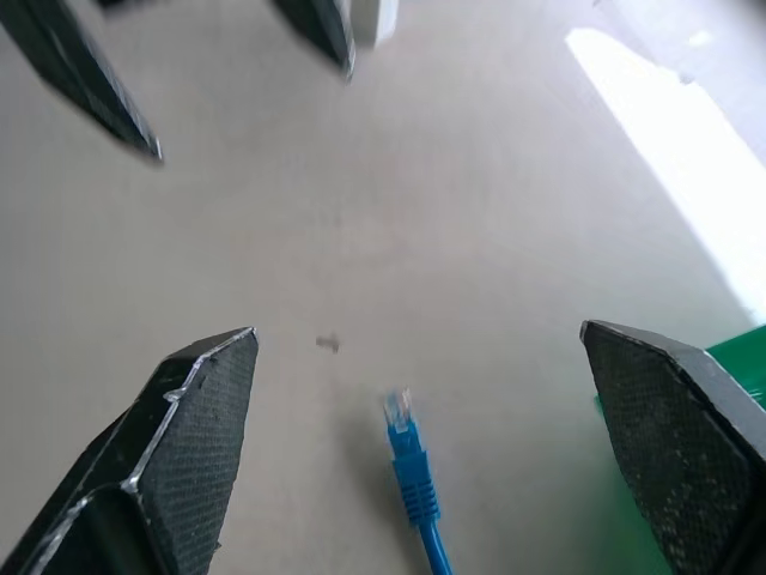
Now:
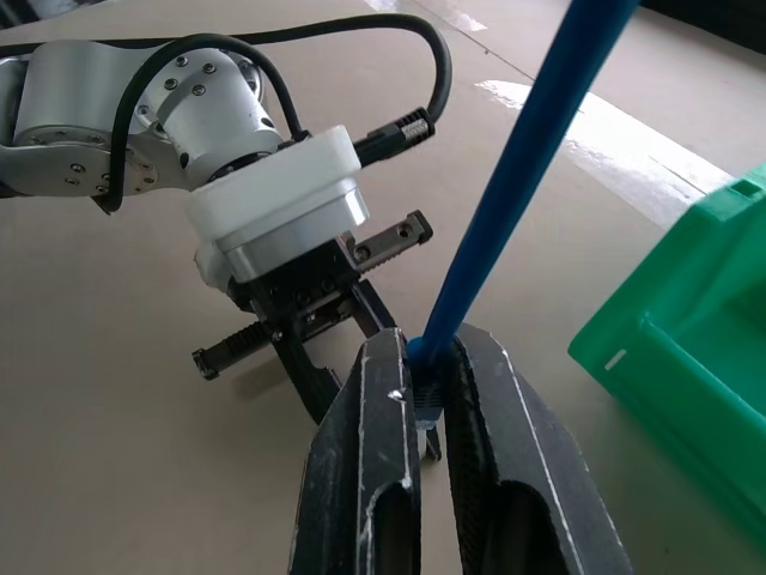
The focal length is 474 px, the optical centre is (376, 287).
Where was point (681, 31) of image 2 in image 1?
out of view
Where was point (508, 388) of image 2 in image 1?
on the gripper
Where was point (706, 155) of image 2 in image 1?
out of view
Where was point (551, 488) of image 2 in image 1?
on the gripper
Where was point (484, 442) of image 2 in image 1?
on the gripper
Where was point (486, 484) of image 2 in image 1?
on the gripper
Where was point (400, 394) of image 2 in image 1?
on the gripper
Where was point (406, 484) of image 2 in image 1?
on the gripper
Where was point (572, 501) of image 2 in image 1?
on the gripper
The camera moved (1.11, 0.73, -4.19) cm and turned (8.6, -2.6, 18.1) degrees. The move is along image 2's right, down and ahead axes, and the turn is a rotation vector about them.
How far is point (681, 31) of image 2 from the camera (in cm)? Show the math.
Same point in image 1: out of view, so can't triangulate
Estimated depth ≈ 45.7 cm
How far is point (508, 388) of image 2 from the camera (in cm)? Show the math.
Same point in image 1: it moves with the camera, so can't triangulate
Estimated depth ≈ 7.1 cm
